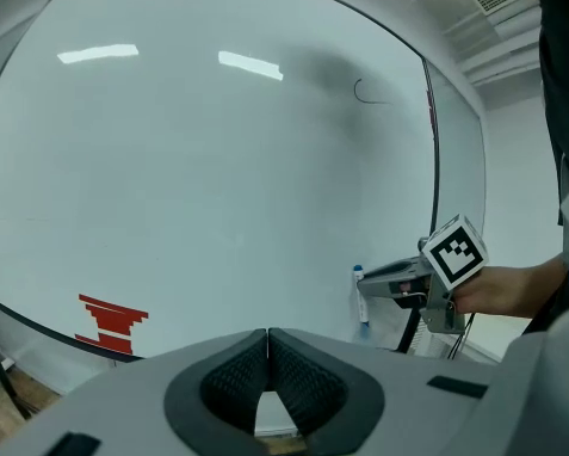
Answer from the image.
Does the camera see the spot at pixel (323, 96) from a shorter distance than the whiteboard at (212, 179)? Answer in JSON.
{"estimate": false}
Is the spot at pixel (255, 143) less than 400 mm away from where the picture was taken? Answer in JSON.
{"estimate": true}
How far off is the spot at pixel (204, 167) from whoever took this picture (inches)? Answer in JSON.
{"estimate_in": 9.1}
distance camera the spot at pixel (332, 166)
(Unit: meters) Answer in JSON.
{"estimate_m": 0.291}
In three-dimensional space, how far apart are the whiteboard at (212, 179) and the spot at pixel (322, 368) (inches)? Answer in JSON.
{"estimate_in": 9.6}
